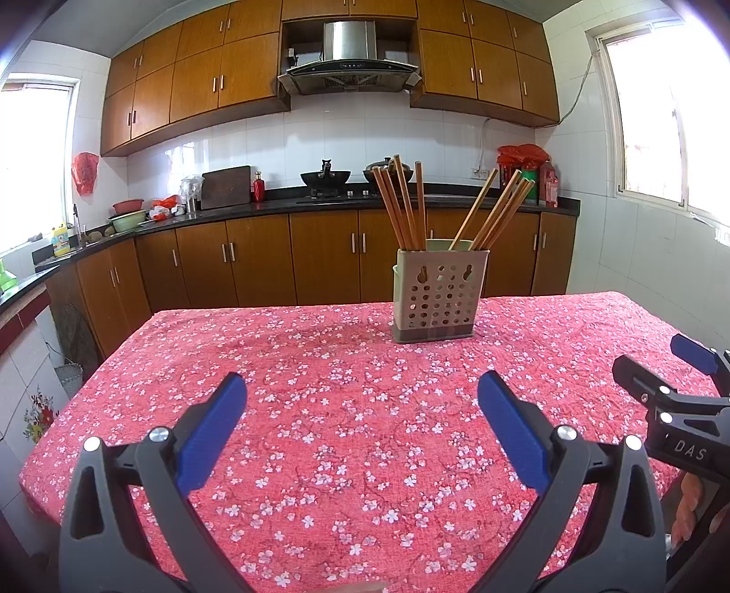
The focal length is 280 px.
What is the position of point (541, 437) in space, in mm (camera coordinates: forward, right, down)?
(65, 54, 42)

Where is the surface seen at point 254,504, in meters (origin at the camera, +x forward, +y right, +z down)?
(0.174, -0.091, 0.173)

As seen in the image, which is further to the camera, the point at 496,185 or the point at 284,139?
the point at 496,185

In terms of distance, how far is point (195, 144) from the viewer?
5.659 ft

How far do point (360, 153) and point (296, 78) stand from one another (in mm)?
744

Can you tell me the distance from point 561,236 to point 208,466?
2.14m

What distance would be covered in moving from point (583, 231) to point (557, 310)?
157.9 cm

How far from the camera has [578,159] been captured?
1.38m

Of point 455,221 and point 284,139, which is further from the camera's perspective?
point 284,139

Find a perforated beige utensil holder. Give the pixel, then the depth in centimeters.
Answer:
(439, 297), 39.7 centimeters

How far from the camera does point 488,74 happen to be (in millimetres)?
1318

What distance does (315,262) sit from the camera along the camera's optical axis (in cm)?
157.5

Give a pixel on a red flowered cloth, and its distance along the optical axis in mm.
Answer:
(365, 434), 259 mm

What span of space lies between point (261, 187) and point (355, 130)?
80.7 centimetres

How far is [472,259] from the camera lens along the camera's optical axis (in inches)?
14.67

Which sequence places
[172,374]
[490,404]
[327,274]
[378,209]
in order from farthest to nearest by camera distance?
[327,274]
[378,209]
[172,374]
[490,404]

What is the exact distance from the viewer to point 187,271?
5.025 feet

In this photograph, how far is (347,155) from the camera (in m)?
1.86

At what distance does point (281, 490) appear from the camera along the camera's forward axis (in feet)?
0.63
